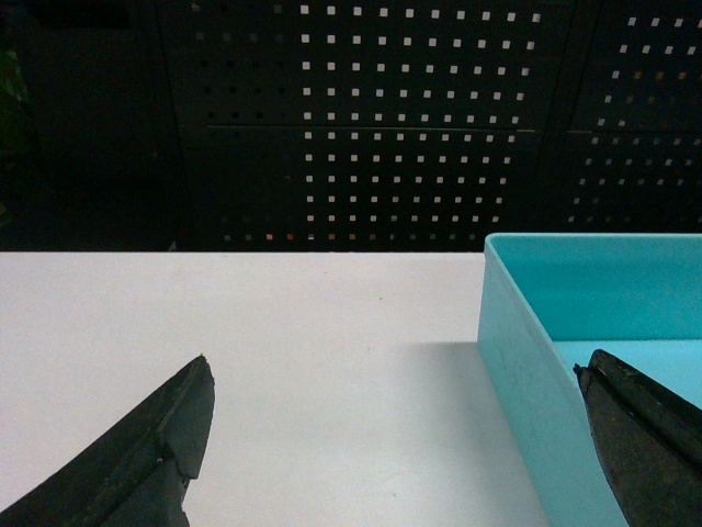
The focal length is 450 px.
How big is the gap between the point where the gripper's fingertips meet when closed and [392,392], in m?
0.257

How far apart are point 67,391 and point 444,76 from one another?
2.048ft

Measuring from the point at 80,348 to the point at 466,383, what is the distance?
0.330 m

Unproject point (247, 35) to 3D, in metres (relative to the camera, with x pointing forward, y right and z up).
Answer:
(0.624, -0.162, 0.337)

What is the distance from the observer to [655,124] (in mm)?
739

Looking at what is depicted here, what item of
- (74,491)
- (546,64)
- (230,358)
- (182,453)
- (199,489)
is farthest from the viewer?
(546,64)

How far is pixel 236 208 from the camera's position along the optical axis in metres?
0.759

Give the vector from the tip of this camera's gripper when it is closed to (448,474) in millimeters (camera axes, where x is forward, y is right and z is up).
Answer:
(192, 48, -110)

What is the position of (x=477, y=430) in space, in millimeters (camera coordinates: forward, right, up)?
(319, 83, -113)

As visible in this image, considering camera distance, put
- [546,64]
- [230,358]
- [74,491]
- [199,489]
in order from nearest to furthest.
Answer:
[74,491], [199,489], [230,358], [546,64]

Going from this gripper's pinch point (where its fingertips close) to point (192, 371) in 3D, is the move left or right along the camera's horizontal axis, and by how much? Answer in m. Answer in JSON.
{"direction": "left", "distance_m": 0.042}

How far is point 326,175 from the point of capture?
74.1cm

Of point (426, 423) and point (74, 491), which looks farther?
point (426, 423)

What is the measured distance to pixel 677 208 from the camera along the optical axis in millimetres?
827

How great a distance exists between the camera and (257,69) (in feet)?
2.130

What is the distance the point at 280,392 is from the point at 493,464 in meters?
0.162

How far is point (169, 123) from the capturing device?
68.4 centimetres

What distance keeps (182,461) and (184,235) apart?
2.506 ft

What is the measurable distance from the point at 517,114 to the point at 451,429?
1.865 feet

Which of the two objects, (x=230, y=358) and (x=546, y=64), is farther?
(x=546, y=64)

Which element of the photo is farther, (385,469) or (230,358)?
(230,358)

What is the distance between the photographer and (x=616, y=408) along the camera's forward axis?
8.6 cm

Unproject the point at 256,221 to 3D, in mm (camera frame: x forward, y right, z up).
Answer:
(774, -184, 92)

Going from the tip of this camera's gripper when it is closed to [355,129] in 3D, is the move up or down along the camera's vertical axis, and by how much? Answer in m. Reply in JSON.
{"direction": "up", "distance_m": 0.253}

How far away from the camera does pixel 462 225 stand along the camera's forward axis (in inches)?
31.94

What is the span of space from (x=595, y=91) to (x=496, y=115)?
6.20 inches

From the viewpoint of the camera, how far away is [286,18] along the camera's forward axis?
2.018 feet
